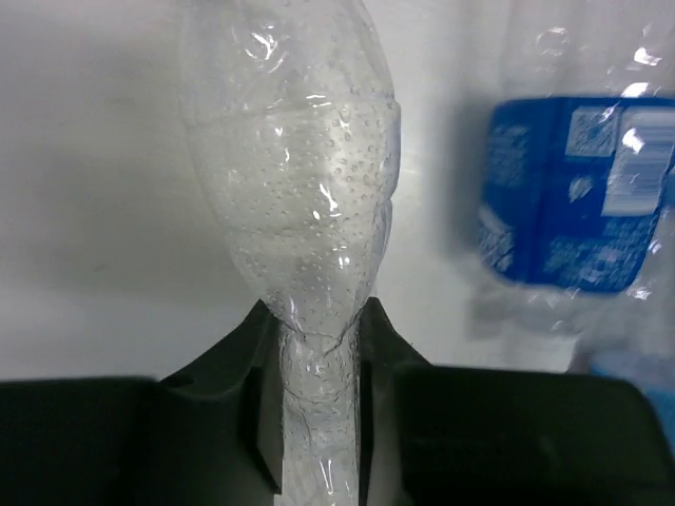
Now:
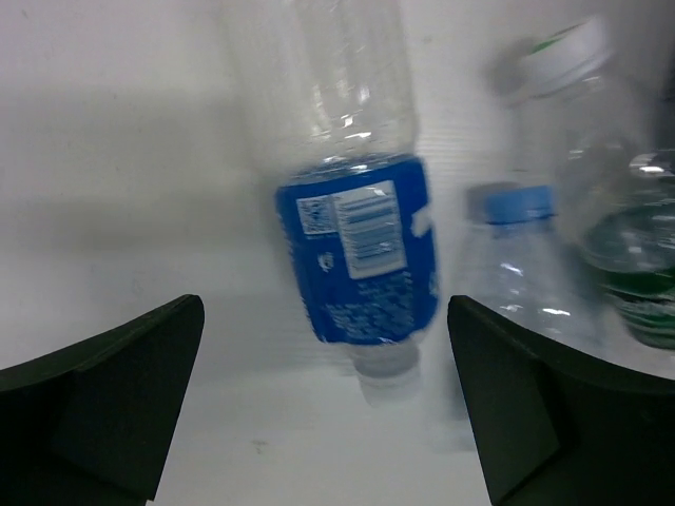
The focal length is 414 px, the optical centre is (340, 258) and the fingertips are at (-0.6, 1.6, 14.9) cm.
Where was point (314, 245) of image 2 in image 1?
[570, 170]
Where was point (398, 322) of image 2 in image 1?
[623, 274]
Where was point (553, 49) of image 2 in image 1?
out of view
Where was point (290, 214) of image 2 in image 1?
[547, 128]
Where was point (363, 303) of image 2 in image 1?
[599, 245]
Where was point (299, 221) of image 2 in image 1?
[564, 138]
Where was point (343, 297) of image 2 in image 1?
[578, 236]
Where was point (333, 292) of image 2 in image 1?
[567, 228]
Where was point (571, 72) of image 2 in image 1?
out of view
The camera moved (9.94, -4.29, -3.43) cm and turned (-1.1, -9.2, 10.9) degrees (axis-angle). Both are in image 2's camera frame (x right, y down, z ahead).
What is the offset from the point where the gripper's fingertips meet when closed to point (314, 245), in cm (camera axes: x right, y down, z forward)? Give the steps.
In image 1: (570, 170)
Lens distortion: small
Corrected for the turn = (570, 170) rotated by (1.1, 9.2, -10.9) degrees = (642, 98)
Shift in x = 642 - 314 = 328 px
Pixels from centre = 642 - 340 = 302 px
Depth = (focal length * move right - pixels from centre * move ahead) / shift = (414 * 9.94 - 302 * (-3.43)) / 328 = (4115.16 - (-1035.86)) / 328 = 5151.02 / 328 = 15.7 cm
Right of the camera = (x - centre x) * depth / focal length = (314 - 340) * 15.7 / 414 = -1.0 cm
Down from the camera = (y - centre y) * depth / focal length = (245 - 258) * 15.7 / 414 = -0.5 cm
From the fingertips = (right, down, depth) - fingertips = (-1.0, -0.5, 15.7) - (-0.6, 1.6, 14.9) = (-0.4, -2.1, 0.8) cm
Between the fingers? no
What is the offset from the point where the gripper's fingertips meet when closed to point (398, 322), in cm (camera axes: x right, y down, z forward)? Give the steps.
In image 1: (623, 274)
Lens distortion: small
Corrected for the turn = (623, 274) rotated by (1.1, 9.2, -10.9) degrees = (730, 200)
Shift in x = 730 - 398 = 332 px
Pixels from centre = 730 - 340 = 390 px
Depth = (focal length * move right - pixels from centre * move ahead) / shift = (414 * 9.94 - 390 * (-3.43)) / 332 = (4115.16 - (-1337.7)) / 332 = 5452.86 / 332 = 16.4 cm
Right of the camera = (x - centre x) * depth / focal length = (398 - 340) * 16.4 / 414 = 2.3 cm
Down from the camera = (y - centre y) * depth / focal length = (322 - 258) * 16.4 / 414 = 2.5 cm
From the fingertips = (right, down, depth) - fingertips = (2.3, 2.5, 16.4) - (-0.6, 1.6, 14.9) = (2.9, 0.9, 1.5) cm
Between the fingers? maybe
